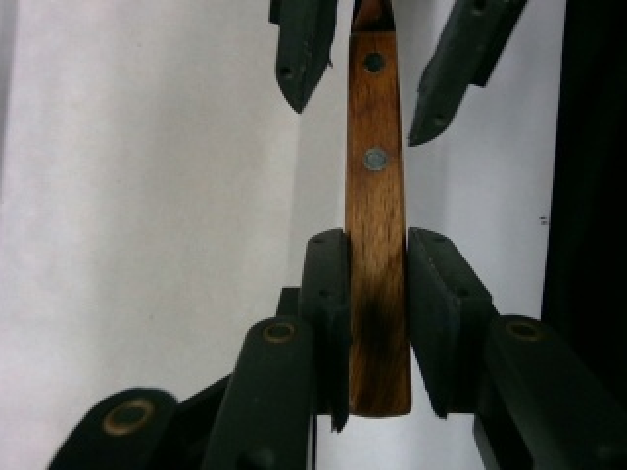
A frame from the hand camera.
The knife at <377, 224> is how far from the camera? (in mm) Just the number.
86

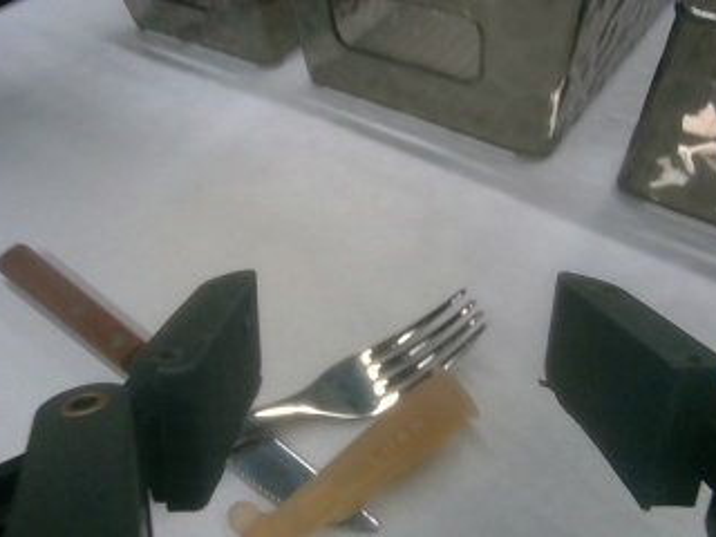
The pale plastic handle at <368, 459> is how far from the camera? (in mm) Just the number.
143

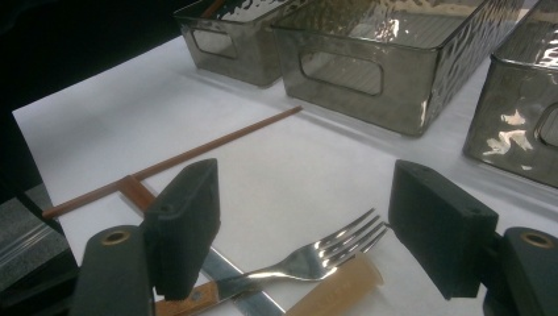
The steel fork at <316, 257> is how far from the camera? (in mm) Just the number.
177

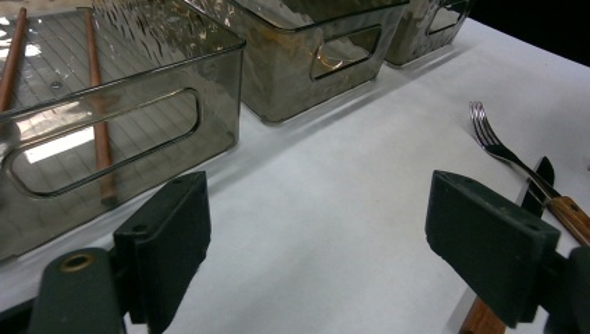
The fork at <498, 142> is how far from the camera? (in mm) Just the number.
266

